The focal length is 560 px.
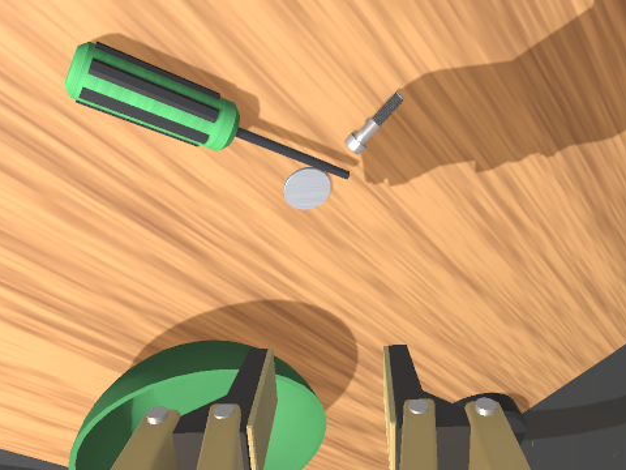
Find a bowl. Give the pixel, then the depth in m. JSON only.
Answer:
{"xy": [188, 360], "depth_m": 0.268}

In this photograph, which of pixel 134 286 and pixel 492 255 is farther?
pixel 492 255

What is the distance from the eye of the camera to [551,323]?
38.8cm

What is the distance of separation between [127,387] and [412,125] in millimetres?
179

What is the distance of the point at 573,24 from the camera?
248 millimetres

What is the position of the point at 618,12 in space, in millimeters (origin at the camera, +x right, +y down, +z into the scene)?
(141, -103, 250)

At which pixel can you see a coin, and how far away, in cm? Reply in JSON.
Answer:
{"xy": [307, 188], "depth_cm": 26.8}

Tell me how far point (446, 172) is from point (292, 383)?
13.2 centimetres

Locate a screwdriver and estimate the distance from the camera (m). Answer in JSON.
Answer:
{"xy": [164, 102], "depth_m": 0.208}

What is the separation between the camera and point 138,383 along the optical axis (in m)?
0.262

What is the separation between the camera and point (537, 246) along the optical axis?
0.335 metres

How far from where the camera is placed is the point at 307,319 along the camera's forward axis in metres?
0.326

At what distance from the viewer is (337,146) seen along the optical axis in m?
0.260

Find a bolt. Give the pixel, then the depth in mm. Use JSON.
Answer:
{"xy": [373, 124], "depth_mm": 249}

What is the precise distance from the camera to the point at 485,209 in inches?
12.06

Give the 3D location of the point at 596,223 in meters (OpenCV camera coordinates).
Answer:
(0.175, -0.007, 0.335)

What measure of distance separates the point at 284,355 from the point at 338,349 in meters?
0.034

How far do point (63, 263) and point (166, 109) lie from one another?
101 millimetres

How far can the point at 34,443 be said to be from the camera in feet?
1.100
